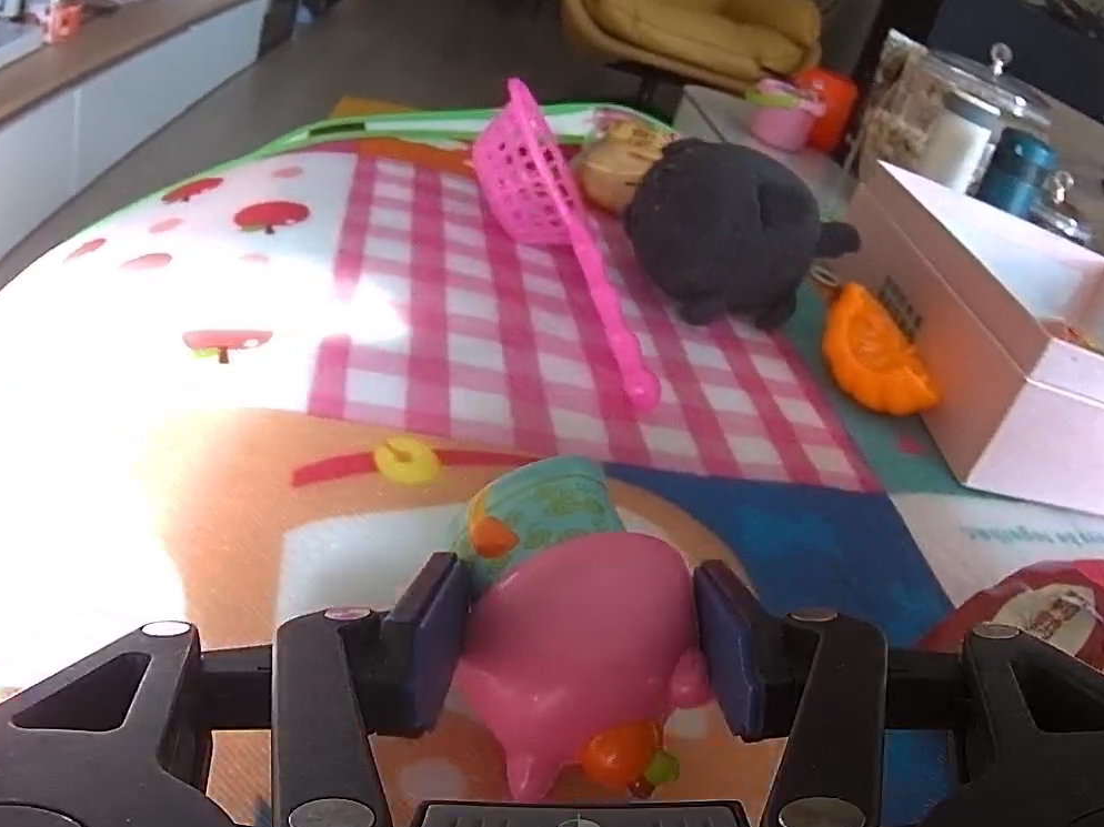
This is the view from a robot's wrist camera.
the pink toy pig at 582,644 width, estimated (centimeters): 4
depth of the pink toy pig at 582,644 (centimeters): 12
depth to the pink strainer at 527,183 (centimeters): 33
